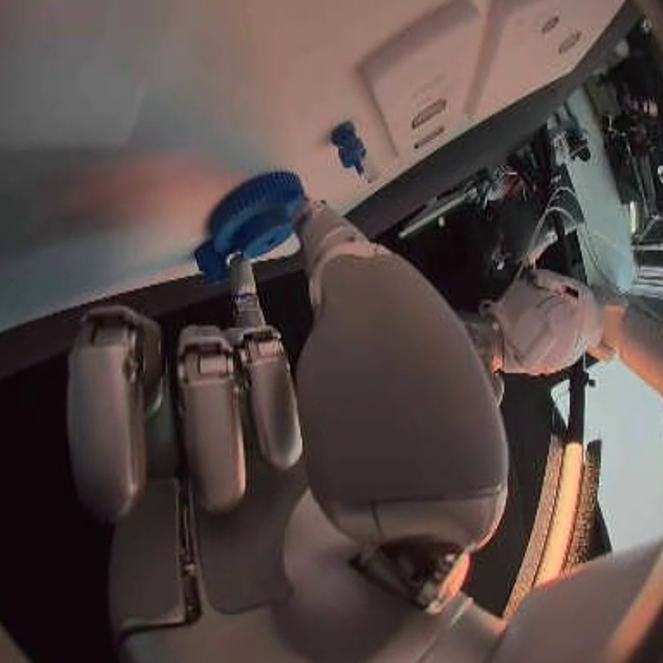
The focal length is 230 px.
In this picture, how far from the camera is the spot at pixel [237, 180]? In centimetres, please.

9.5 cm

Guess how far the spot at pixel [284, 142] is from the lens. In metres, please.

0.088 m

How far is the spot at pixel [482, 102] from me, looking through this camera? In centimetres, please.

12.1 cm

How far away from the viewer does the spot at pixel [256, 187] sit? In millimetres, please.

102 mm

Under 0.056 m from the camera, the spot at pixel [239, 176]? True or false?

false

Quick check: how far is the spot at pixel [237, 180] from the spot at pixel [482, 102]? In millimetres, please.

182 mm

